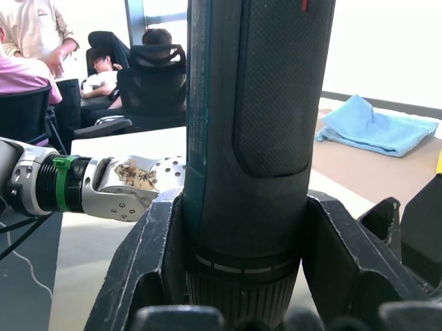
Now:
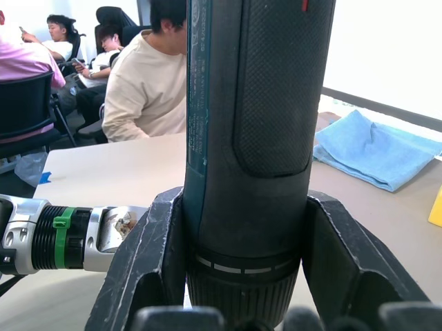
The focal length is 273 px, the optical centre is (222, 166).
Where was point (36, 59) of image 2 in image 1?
[35, 74]
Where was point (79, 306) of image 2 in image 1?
hidden
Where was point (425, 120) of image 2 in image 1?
[414, 107]
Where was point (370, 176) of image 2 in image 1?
[378, 146]
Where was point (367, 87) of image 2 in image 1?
[358, 85]
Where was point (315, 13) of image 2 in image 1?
on the gripper
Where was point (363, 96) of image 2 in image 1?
[355, 93]
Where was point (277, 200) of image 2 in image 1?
on the gripper
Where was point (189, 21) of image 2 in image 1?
on the gripper
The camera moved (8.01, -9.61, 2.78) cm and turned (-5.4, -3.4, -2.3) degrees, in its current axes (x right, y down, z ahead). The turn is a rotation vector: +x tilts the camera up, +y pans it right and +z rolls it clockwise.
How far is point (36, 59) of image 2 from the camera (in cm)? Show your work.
Same point in image 1: (35, 74)
Lens distortion: too large to triangulate
Depth by eye ≈ 127.7 cm
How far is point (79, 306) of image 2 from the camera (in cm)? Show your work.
Same point in image 1: hidden, so can't triangulate
Depth by eye ≈ 28.1 cm
